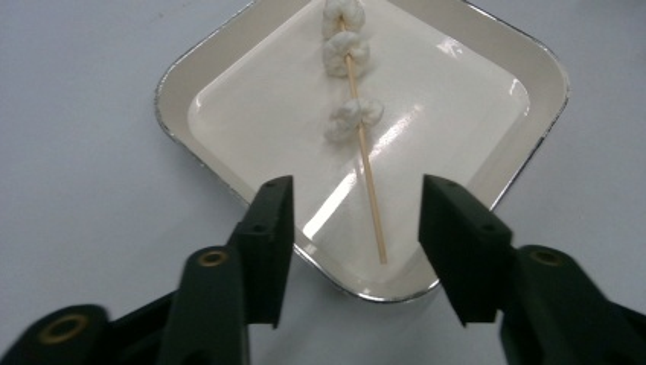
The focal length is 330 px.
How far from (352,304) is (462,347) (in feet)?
0.146

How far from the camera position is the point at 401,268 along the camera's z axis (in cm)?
13.4

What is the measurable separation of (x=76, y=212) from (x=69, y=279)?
2.9cm

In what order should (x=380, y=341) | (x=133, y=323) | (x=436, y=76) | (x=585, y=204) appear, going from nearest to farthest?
(x=133, y=323) < (x=380, y=341) < (x=585, y=204) < (x=436, y=76)

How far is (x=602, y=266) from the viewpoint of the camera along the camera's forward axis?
0.450ft

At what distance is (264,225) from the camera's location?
7.3 centimetres

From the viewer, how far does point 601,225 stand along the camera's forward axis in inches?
5.66

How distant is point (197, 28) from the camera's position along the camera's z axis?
188 mm

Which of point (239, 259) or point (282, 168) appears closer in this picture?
point (239, 259)

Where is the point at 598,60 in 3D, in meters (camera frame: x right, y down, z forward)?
(0.149, -0.067, 0.179)

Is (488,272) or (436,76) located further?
(436,76)

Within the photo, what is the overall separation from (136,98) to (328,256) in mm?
128

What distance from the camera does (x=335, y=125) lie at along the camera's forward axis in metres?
0.160

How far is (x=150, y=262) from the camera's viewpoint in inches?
5.44

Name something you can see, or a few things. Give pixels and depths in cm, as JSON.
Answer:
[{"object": "thin wooden skewer", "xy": [366, 171], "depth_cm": 15.1}]

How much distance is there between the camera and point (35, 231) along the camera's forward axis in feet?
0.470

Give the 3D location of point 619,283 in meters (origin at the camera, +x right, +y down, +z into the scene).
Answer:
(0.121, 0.041, 0.135)

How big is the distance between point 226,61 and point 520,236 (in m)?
0.163
